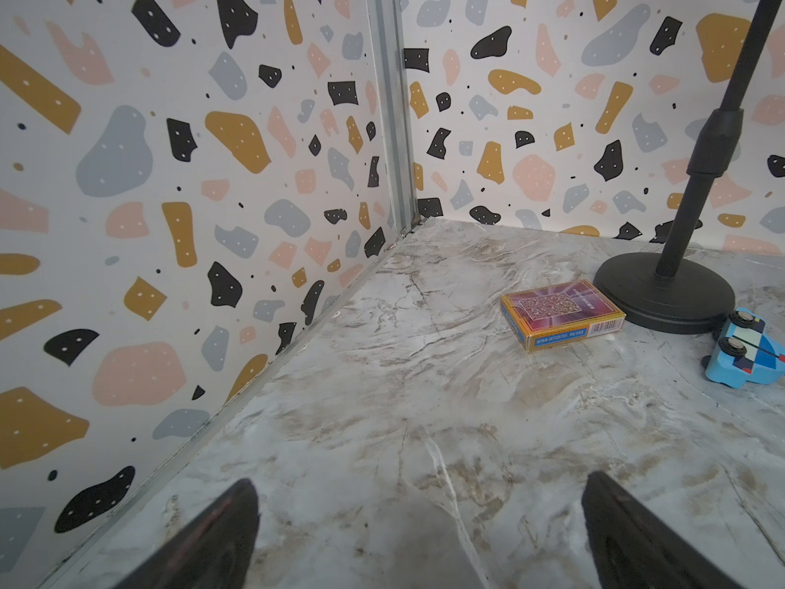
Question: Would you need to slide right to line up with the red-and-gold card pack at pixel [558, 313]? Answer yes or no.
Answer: yes

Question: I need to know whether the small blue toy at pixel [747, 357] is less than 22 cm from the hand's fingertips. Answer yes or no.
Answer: no

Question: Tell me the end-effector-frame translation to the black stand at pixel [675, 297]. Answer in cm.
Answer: 23.1 cm right, 3.5 cm down, 20.3 cm forward

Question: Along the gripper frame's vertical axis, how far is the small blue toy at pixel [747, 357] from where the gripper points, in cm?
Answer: 4.6 cm down

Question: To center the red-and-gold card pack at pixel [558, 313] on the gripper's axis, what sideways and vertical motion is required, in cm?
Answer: 12.6 cm right, 4.6 cm down

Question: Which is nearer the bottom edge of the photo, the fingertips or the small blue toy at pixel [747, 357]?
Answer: the fingertips

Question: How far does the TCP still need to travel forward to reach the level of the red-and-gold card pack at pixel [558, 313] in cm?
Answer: 19.6 cm

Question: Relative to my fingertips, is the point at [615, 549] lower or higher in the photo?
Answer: lower

